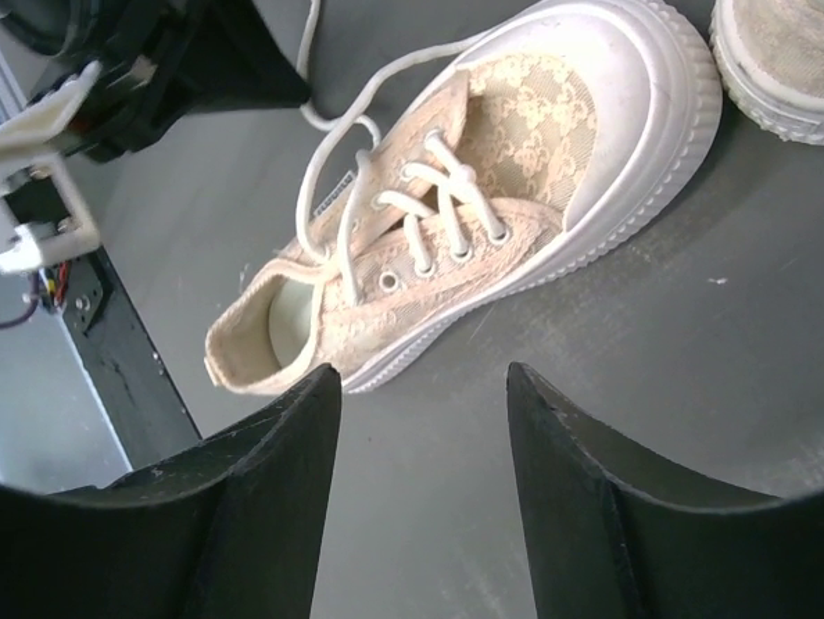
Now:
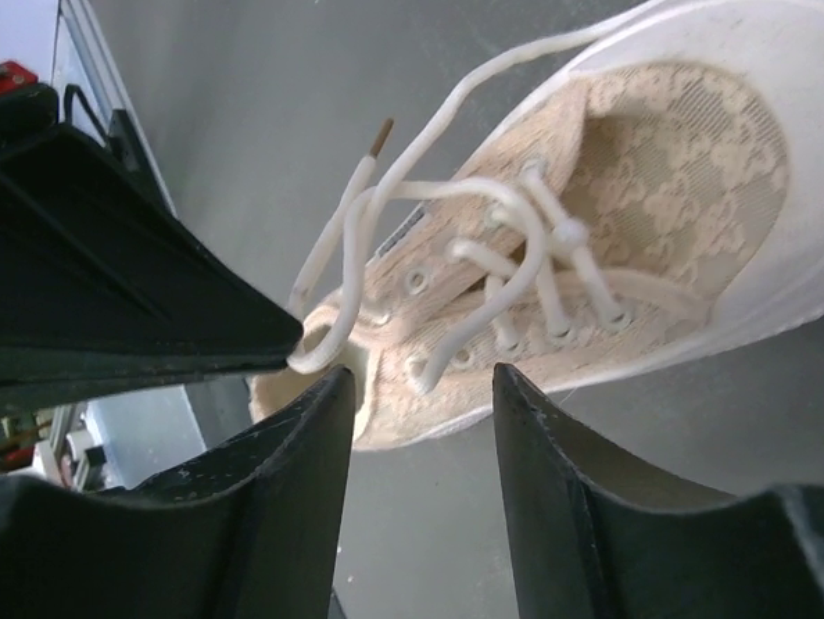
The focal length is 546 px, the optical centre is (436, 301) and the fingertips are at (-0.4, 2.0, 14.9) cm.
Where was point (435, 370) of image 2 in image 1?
[369, 297]
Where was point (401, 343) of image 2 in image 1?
[340, 276]
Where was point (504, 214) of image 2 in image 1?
[414, 170]
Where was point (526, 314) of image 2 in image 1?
[435, 242]
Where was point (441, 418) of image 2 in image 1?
[376, 342]
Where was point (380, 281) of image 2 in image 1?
[321, 230]
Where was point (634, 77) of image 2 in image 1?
[498, 64]
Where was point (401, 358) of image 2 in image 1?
[341, 289]
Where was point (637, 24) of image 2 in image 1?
[497, 32]
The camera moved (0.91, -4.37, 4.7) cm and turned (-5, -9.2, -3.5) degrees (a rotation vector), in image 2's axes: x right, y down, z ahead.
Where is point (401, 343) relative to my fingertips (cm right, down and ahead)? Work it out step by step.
Same point in image 1: (340, 276)
Lens distortion: small
Corrected for the turn = (340, 276) rotated by (5, 9.2, 3.5) degrees = (431, 225)
Parallax in y = 225 - 343 = -118 px
Pixels from centre = 225 - 301 = -76 px
Depth = (focal length · move down - pixels from centre · move ahead) / parallax = (546 · (-4.37) - (-76) · 4.7) / (-118) = (-2386.02 - (-357.2)) / (-118) = -2028.82 / (-118) = 17.2 cm
Right of the camera = (x - centre x) · depth / focal length = (401 - 436) · 17.2 / 546 = -1.1 cm
Down from the camera = (y - centre y) · depth / focal length = (343 - 301) · 17.2 / 546 = 1.3 cm
From the fingertips = (right, down, depth) - fingertips = (-1.1, 1.3, 17.2) - (-0.4, 2.0, 14.9) = (-0.7, -0.7, 2.3) cm
Between the fingers? no
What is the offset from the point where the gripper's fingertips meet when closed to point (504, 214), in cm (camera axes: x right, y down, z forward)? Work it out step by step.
Same point in image 1: (414, 170)
Lens distortion: small
Corrected for the turn = (414, 170) rotated by (5, 9.2, 3.5) degrees = (512, 119)
Parallax in y = 119 - 214 = -95 px
Pixels from centre = 119 - 301 = -182 px
Depth = (focal length · move down - pixels from centre · move ahead) / parallax = (546 · (-4.37) - (-182) · 4.7) / (-95) = (-2386.02 - (-855.4)) / (-95) = -1530.62 / (-95) = 16.1 cm
Right of the camera = (x - centre x) · depth / focal length = (504 - 436) · 16.1 / 546 = 2.0 cm
Down from the camera = (y - centre y) · depth / focal length = (214 - 301) · 16.1 / 546 = -2.6 cm
From the fingertips = (right, down, depth) - fingertips = (2.0, -2.6, 16.1) - (-0.4, 2.0, 14.9) = (2.4, -4.6, 1.2) cm
Between the fingers? no
